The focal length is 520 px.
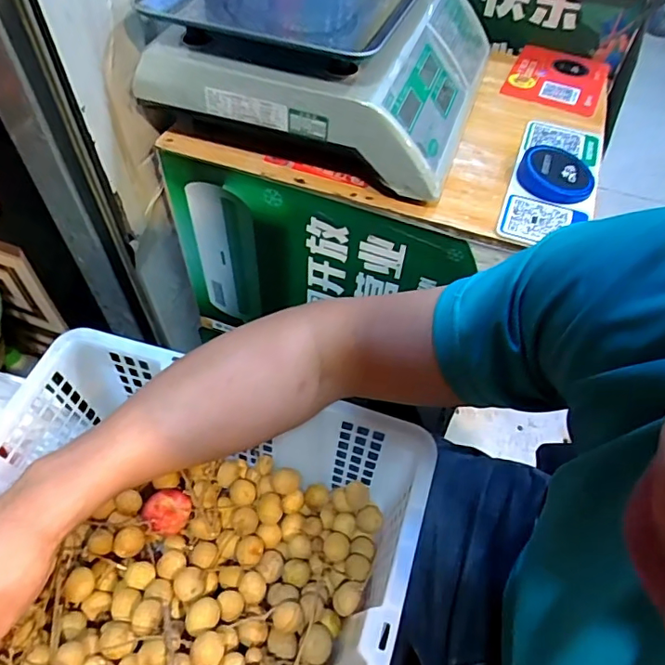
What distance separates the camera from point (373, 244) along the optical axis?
55.3cm

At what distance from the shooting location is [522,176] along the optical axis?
540mm

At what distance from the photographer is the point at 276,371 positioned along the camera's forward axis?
38.2cm

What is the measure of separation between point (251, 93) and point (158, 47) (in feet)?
0.335

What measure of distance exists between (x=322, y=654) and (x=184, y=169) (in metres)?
0.492

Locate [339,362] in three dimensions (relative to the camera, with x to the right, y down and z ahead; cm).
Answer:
(0.5, 2.3, 38.9)

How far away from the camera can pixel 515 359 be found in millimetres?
311

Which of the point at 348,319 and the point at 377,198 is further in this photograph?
the point at 377,198

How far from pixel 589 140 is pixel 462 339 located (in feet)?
1.356

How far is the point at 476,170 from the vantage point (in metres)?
0.559

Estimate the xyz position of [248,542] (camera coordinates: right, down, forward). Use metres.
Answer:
(-0.079, 0.198, 0.491)

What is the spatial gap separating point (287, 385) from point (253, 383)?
25 millimetres

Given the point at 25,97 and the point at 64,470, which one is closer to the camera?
the point at 64,470

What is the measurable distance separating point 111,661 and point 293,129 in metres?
0.478

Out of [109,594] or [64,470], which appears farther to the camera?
[109,594]

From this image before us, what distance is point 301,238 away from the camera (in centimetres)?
58.8

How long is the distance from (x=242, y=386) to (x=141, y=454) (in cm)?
8.3

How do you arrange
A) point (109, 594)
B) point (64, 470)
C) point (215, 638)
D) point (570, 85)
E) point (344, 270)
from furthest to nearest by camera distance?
point (570, 85) > point (344, 270) > point (109, 594) > point (215, 638) > point (64, 470)

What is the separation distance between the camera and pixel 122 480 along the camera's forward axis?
359 millimetres

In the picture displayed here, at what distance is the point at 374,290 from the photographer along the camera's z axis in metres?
0.606

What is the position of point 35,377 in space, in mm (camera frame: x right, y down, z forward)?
(-256, 39, 449)

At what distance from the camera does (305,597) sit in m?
0.454

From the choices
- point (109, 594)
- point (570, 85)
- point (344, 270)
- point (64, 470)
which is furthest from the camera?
point (570, 85)
